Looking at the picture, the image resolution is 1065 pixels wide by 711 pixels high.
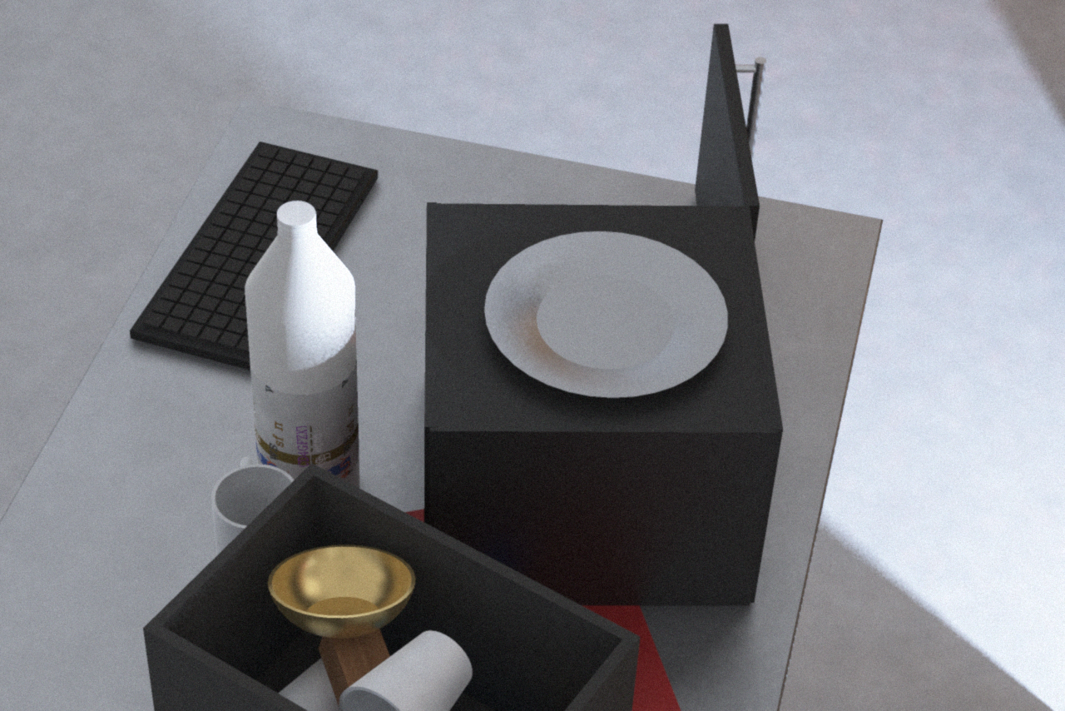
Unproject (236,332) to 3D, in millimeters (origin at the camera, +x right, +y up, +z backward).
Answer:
(-275, 21, -2042)

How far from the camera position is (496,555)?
1.794m

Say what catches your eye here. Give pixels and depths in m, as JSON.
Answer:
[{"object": "bottle", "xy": [304, 351], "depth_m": 1.759}, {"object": "keyboard", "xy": [236, 244], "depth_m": 2.134}]

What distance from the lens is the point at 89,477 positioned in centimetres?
192.7

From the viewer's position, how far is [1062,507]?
2.954 metres

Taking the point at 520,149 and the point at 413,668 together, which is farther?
the point at 520,149

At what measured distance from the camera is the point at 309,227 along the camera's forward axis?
1712mm

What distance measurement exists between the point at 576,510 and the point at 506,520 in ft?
0.187

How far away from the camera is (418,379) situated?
79.92 inches

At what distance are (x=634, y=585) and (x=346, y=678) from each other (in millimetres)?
303

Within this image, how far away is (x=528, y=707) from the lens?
1725 mm

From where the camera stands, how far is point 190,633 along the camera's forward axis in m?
1.639

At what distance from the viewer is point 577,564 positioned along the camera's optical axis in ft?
5.918

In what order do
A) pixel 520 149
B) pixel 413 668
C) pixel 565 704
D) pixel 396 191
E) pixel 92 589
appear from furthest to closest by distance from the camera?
pixel 520 149, pixel 396 191, pixel 92 589, pixel 565 704, pixel 413 668

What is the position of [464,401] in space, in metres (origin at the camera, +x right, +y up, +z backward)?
(-0.053, -0.036, -1.714)

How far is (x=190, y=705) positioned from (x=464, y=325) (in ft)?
1.240

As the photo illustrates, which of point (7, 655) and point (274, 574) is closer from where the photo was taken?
point (274, 574)

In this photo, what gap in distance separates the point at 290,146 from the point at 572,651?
0.808 m
